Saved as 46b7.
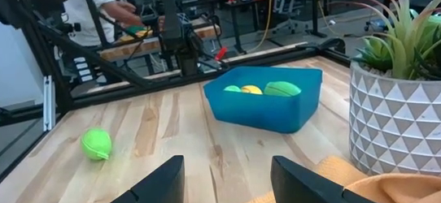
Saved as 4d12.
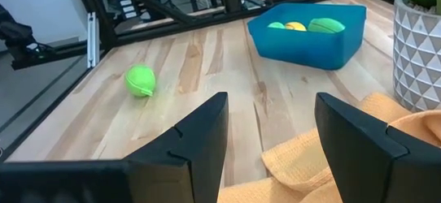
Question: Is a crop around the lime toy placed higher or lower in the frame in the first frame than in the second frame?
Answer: lower

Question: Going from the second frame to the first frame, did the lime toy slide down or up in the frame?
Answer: down

